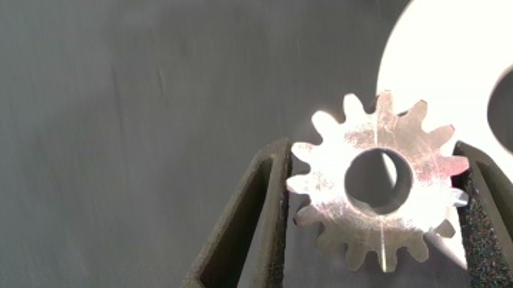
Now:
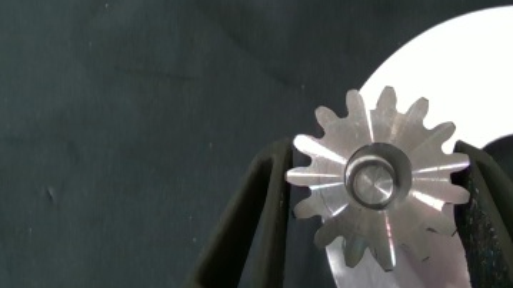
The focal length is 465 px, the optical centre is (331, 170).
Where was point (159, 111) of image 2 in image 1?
[243, 11]
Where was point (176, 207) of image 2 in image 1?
[253, 89]
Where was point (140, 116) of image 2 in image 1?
[227, 13]
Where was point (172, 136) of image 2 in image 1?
[252, 31]
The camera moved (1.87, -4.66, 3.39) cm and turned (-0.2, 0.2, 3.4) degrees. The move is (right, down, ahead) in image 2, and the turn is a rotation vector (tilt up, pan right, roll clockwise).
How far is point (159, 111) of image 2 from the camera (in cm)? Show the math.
Match in image 1: (243, 11)
Lens distortion: small
Without the rotation = (243, 11) rotated by (0.2, -0.2, -3.4) degrees = (232, 15)
Disparity in y = 15 - 111 = -96 px
Pixels from centre = 15 - 170 = -155 px
Depth = (focal length · move down - pixels from centre · move ahead) / disparity = (465 · (-4.66) - (-155) · 3.39) / (-96) = (-2166.9 - (-525.45)) / (-96) = -1641.45 / (-96) = 17.1 cm
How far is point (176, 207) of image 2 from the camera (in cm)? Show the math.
Match in image 1: (253, 89)
Lens distortion: small
Without the rotation = (253, 89) rotated by (0.2, -0.2, -3.4) degrees = (247, 92)
Disparity in y = 92 - 207 = -115 px
Pixels from centre = 92 - 170 = -78 px
Depth = (focal length · move down - pixels from centre · move ahead) / disparity = (465 · (-4.66) - (-78) · 3.39) / (-115) = (-2166.9 - (-264.42)) / (-115) = -1902.48 / (-115) = 16.5 cm
